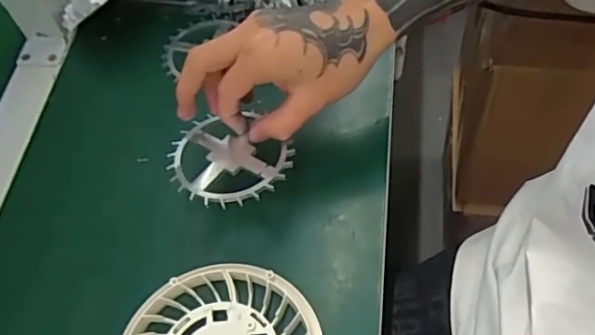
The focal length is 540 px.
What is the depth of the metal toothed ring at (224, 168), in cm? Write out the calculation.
Opposite edges: (168, 163), (293, 162)
True span ≈ 8.8 cm
Span in the image = √((293 - 168)² + (163 - 162)²) = 125 px
Distance = focal length × true span / span in the image = 540 × 8.8 / 125 = 38.0 cm
